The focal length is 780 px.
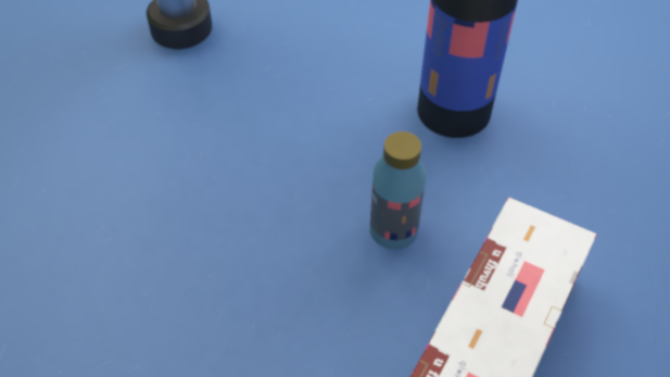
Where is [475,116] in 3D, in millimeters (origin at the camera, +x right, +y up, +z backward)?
(137, 71, -773)

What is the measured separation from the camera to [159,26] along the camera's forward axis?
2.796 ft

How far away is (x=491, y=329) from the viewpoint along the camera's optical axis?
1.922ft

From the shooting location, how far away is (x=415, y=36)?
889 mm

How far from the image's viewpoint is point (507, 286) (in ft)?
2.00

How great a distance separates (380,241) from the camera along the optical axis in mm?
709

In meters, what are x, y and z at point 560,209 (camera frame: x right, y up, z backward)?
(0.210, -0.019, -0.740)

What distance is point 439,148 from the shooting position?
0.79 metres

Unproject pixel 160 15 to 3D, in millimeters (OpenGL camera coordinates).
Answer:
(-196, 194, -859)

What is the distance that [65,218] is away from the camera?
73.1 centimetres

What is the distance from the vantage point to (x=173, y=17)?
0.85m

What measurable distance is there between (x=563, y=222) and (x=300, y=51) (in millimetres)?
368

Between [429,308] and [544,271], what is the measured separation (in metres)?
0.11

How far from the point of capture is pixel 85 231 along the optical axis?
0.72 metres
